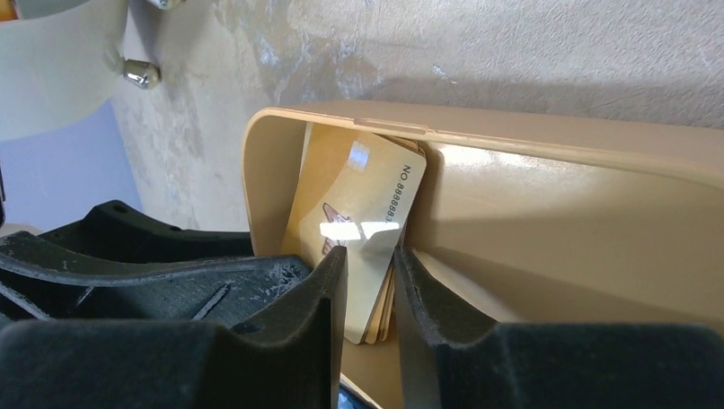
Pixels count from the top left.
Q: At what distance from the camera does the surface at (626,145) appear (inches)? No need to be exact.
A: ~3 inches.
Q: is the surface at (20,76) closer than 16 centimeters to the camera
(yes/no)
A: No.
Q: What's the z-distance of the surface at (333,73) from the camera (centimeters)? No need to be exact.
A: ~18 centimeters.
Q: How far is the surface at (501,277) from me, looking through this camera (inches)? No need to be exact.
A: ~5 inches.
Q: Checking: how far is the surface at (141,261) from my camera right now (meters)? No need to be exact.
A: ~0.21 meters.
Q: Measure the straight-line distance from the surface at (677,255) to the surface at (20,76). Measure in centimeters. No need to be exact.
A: ~36 centimeters.
